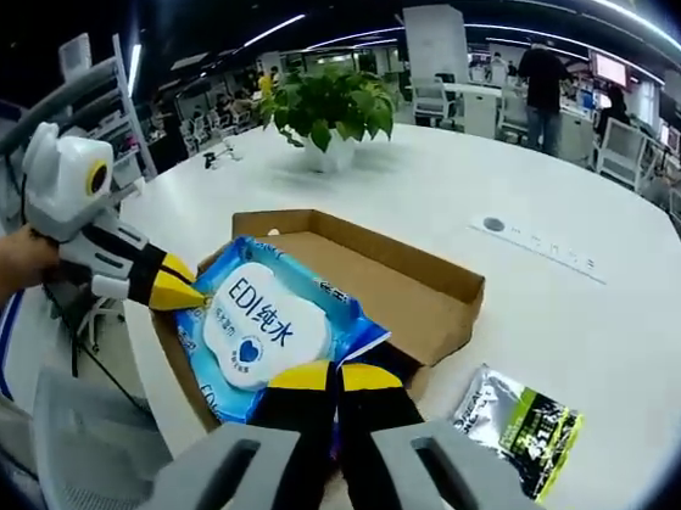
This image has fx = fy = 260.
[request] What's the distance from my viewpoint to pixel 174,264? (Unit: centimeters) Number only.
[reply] 19.0
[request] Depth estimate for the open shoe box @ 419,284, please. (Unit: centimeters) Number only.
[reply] 32.5
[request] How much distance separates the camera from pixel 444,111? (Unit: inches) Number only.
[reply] 102.9
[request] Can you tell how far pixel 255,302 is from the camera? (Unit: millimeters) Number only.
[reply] 169
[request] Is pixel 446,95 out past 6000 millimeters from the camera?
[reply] Nope.
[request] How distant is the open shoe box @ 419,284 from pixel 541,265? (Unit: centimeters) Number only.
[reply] 21.9
